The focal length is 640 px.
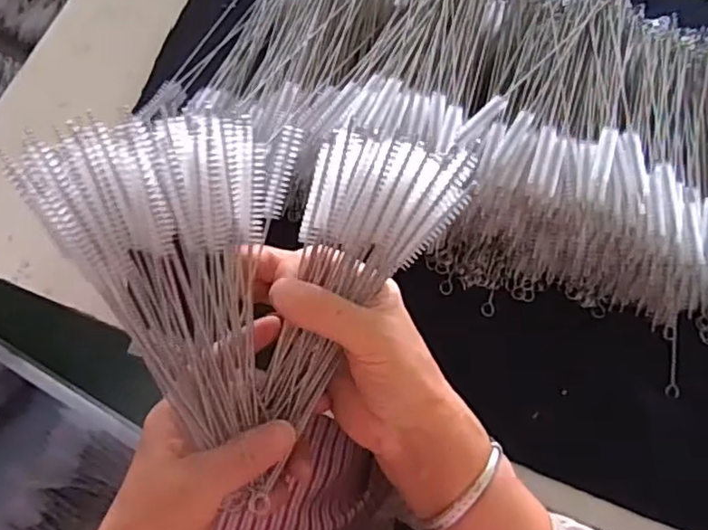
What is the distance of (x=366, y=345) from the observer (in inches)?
12.31

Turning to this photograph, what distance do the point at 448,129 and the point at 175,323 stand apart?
0.692 ft

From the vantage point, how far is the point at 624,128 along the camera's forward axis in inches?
16.45

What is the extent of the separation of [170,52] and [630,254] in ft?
1.270

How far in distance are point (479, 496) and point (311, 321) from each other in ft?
0.398

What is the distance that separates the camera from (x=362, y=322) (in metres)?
0.311

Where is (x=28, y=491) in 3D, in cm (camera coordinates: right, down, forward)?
(-45.8, 31.6, 88.7)

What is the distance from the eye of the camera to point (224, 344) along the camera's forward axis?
32.6 cm

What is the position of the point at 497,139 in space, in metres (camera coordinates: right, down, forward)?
(0.093, -0.083, 0.417)

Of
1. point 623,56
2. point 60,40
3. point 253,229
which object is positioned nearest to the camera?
point 253,229

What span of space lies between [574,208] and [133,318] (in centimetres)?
26.7

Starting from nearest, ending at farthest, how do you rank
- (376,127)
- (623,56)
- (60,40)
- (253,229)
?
(253,229), (376,127), (623,56), (60,40)

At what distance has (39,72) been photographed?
503 millimetres

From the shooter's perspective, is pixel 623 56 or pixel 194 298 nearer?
pixel 194 298

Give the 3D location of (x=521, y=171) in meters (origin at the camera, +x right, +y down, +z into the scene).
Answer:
(0.105, -0.060, 0.406)

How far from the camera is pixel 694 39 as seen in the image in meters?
0.497

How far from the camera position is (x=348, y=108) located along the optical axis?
40.3cm

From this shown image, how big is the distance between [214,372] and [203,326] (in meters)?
0.025

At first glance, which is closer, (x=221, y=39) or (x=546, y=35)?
(x=546, y=35)

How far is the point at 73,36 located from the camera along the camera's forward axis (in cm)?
51.5

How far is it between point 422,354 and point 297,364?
2.62 inches

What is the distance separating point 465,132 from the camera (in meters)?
0.413

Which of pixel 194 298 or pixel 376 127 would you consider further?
pixel 376 127
